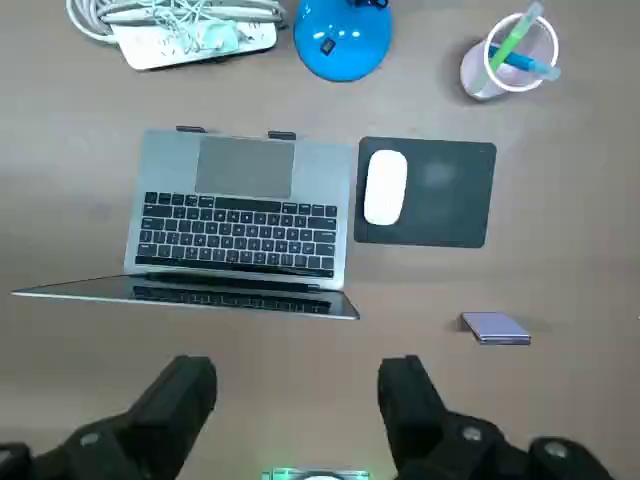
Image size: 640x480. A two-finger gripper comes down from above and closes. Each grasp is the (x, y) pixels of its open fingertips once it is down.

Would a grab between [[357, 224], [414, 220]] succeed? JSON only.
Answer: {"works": false, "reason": "off_balance"}

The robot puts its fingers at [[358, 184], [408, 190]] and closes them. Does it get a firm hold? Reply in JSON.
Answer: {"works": true}

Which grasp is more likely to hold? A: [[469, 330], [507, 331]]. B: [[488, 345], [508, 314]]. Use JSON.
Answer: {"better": "B", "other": "finger_hits_object"}

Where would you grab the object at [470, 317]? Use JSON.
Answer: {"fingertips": [[473, 350], [485, 311]]}

